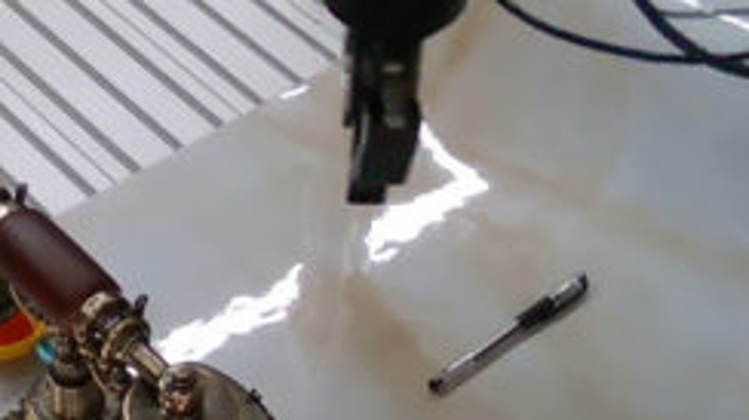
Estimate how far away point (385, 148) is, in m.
0.692
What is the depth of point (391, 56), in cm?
67.9
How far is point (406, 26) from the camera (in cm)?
66.2
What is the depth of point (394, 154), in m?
0.697
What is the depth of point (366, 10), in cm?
65.8
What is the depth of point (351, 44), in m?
0.696
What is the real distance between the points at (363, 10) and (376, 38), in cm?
1.7
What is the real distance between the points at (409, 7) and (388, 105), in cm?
4.6
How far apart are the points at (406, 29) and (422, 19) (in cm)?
0.8
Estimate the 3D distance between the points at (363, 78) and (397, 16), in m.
0.052
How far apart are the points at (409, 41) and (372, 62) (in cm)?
2.1
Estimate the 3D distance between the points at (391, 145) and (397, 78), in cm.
3.2
